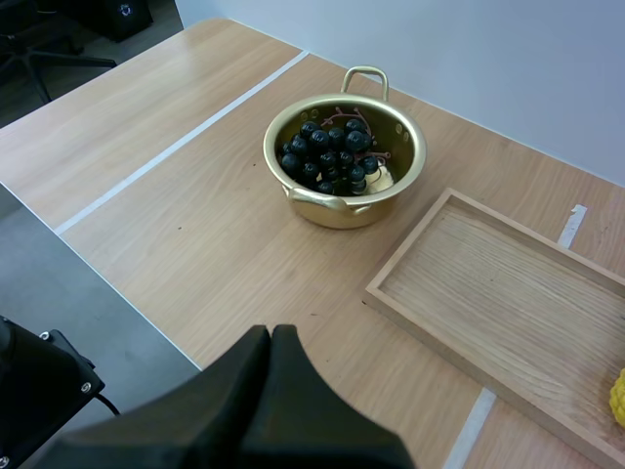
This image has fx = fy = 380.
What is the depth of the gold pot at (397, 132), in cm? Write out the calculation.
Actual size: about 15.9 cm
Edges: (313, 97), (384, 215)
Size in pixels = sqrt((384 - 313)^2 + (215 - 97)^2) = 138 px
Distance = focal length * actual size / size in pixels = 380 * 15.9 / 138 = 43.8 cm
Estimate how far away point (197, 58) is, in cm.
61.1
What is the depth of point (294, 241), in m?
0.41
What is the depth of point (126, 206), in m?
0.44
